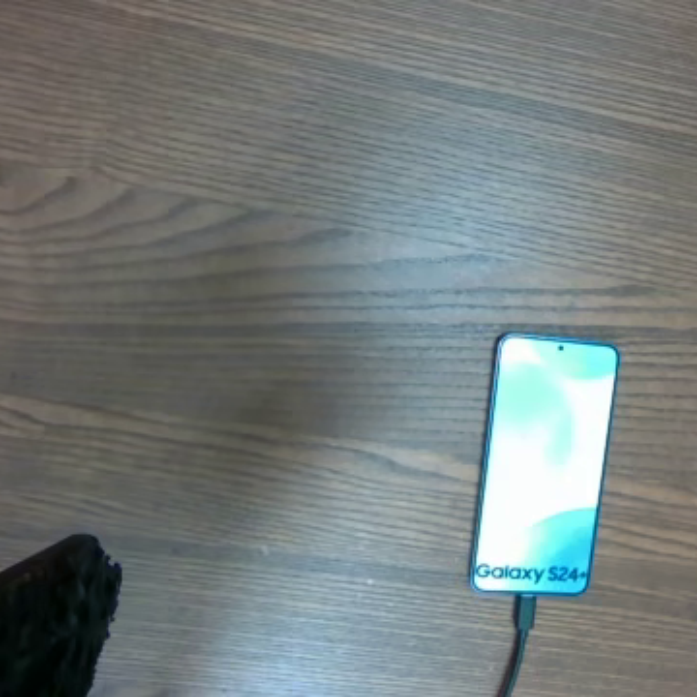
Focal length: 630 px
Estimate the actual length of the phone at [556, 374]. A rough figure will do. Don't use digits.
Sixteen centimetres

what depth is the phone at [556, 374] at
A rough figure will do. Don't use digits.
Thirty-seven centimetres

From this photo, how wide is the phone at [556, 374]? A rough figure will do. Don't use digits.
Seven centimetres

